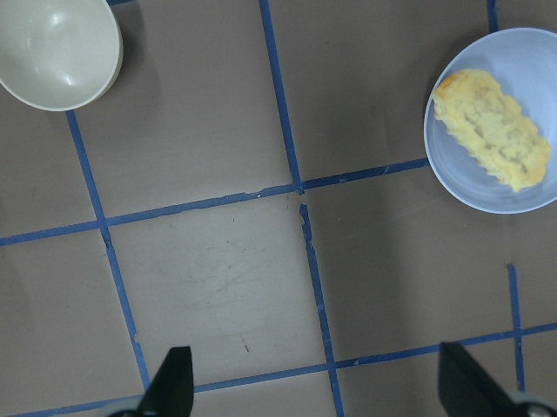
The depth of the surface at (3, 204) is 0.479 m.
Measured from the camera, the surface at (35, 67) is 0.434 m away.
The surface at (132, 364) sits 0.520 m from the camera.
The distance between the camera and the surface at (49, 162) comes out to 0.470 m.
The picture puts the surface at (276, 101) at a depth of 0.457 m.
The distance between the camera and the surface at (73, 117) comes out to 0.460 m.
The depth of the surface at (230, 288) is 0.501 m.
